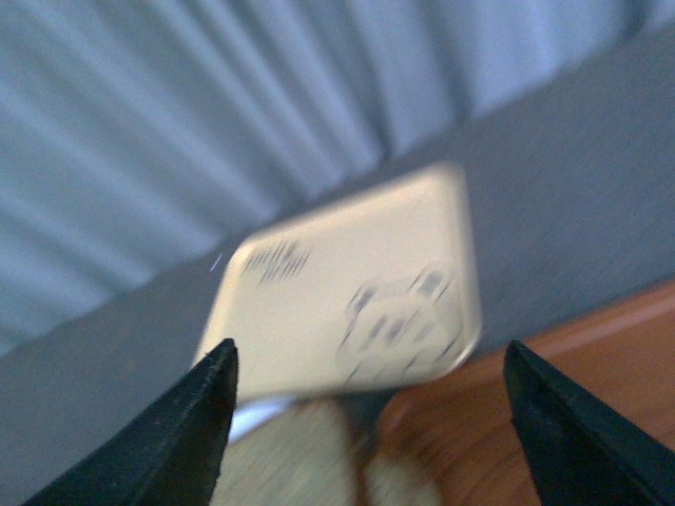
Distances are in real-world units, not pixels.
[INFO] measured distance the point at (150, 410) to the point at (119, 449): 0.010 m
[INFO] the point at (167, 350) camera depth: 0.537 m
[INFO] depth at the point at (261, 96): 0.456 m
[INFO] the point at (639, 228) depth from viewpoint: 0.295 m
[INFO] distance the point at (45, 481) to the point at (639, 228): 0.681 m
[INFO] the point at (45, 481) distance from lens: 0.512 m
